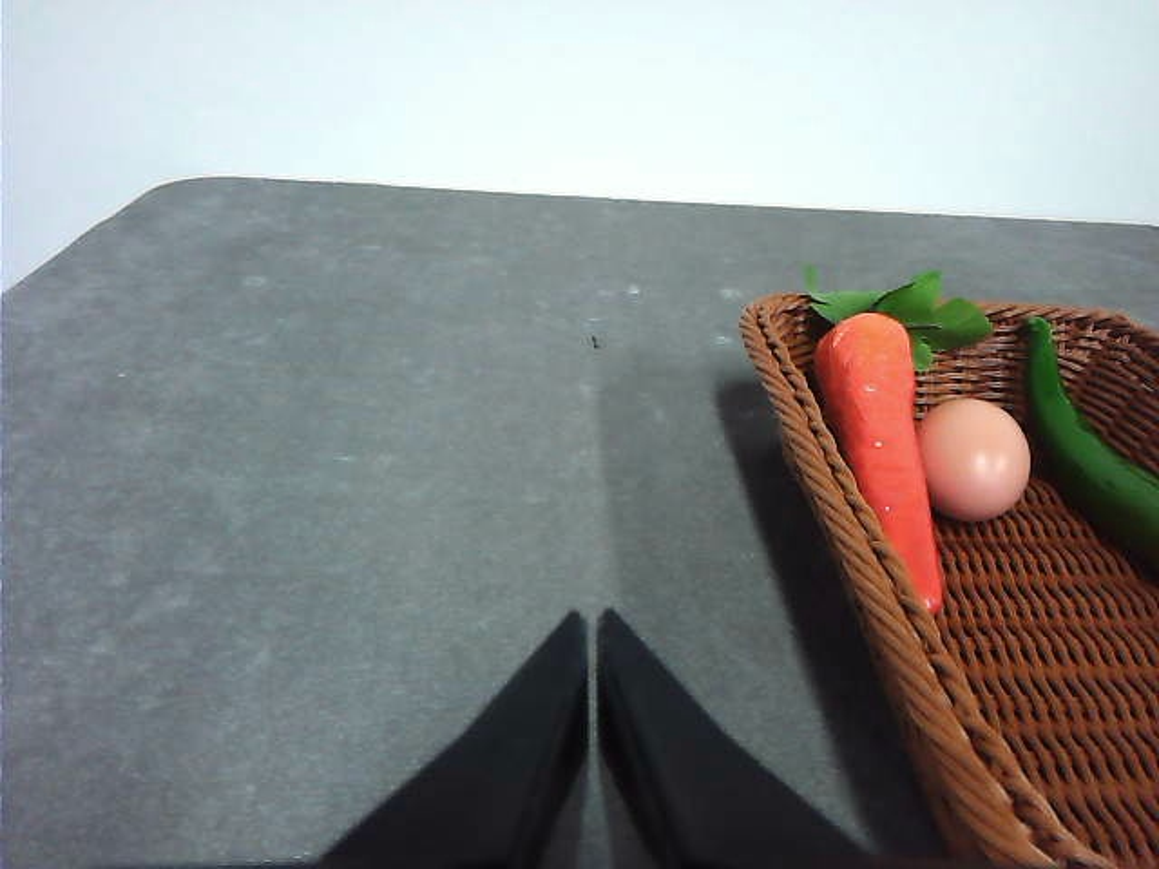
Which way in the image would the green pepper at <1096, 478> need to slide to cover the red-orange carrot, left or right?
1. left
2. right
1
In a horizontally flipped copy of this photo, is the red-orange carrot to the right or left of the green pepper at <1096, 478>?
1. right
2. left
1
